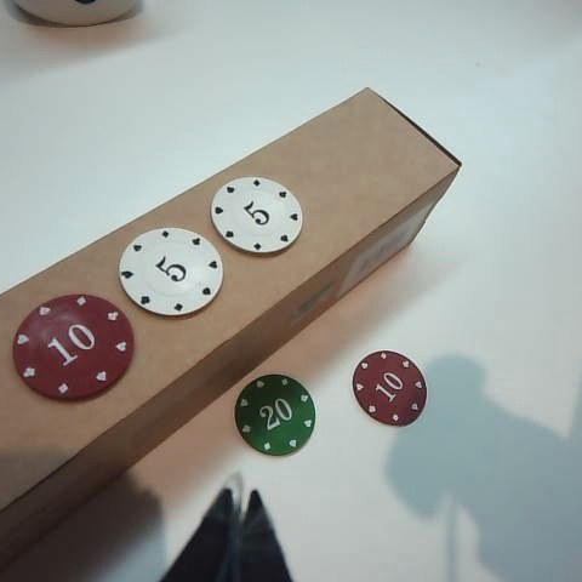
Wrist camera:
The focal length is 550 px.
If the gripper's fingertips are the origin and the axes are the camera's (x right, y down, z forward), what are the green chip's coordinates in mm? (1, 17, 168)
